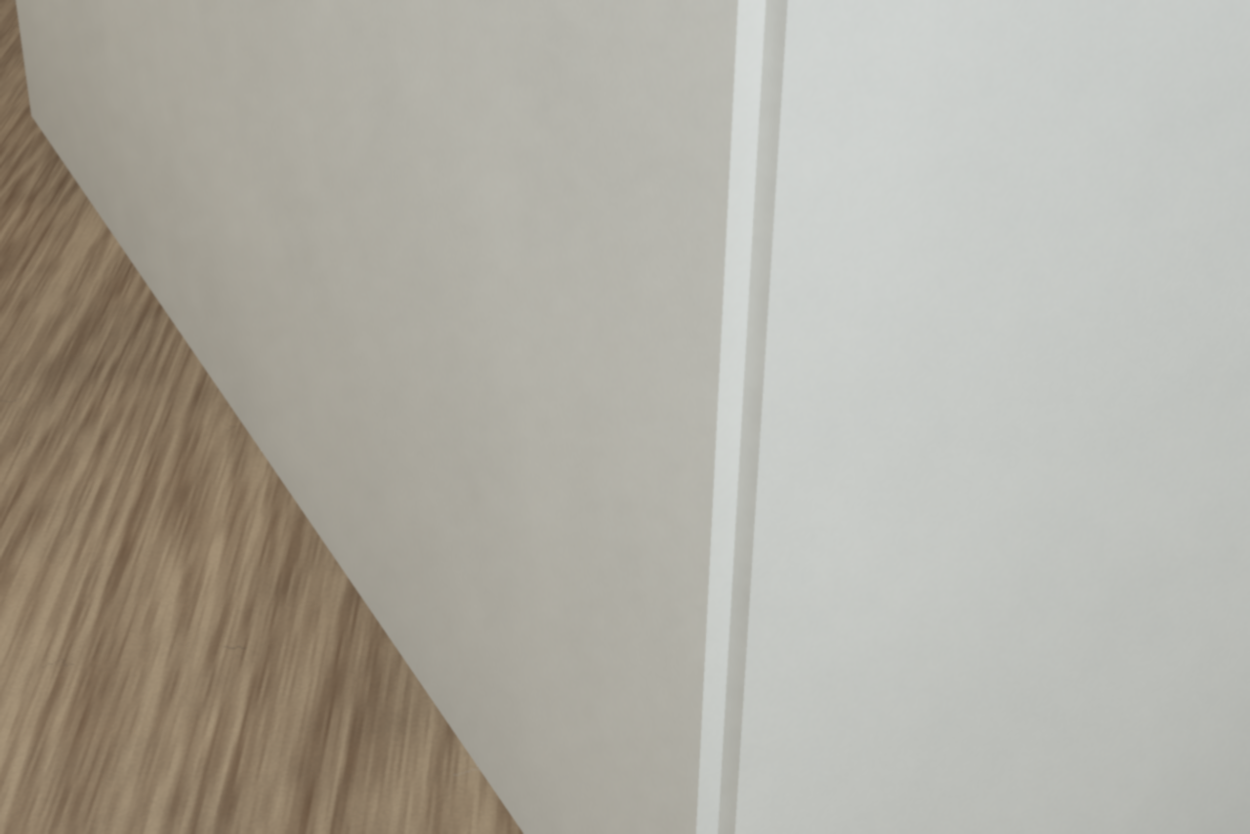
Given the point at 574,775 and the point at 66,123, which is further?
the point at 66,123

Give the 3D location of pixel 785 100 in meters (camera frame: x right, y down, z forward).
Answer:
(0.018, -0.035, 0.218)

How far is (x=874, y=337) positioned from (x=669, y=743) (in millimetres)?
70

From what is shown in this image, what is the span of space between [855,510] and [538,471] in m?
0.062

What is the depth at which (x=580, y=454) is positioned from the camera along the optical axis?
0.925 feet

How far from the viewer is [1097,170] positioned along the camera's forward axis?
0.805ft

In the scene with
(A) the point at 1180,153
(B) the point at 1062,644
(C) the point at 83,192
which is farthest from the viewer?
(C) the point at 83,192

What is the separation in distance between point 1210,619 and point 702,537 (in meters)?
0.093

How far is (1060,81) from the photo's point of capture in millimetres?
236

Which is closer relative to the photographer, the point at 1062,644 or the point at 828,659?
the point at 828,659

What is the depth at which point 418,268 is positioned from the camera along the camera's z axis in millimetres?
327

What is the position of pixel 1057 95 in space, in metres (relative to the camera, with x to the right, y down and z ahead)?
(0.052, -0.038, 0.237)

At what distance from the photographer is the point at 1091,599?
0.931 feet

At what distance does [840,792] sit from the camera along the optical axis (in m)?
0.277

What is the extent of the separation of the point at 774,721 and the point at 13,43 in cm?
50.5

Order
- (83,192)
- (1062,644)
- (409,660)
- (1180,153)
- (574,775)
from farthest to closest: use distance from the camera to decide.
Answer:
(83,192) > (409,660) > (574,775) > (1062,644) > (1180,153)

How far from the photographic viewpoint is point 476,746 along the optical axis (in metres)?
0.354

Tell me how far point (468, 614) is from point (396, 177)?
0.250ft

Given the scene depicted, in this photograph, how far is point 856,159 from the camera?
0.227 metres

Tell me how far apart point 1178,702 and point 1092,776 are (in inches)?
0.70

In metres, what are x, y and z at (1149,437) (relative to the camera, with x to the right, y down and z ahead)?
(0.072, 0.003, 0.273)

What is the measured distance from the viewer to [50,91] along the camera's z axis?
0.586 m

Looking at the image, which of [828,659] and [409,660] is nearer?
[828,659]
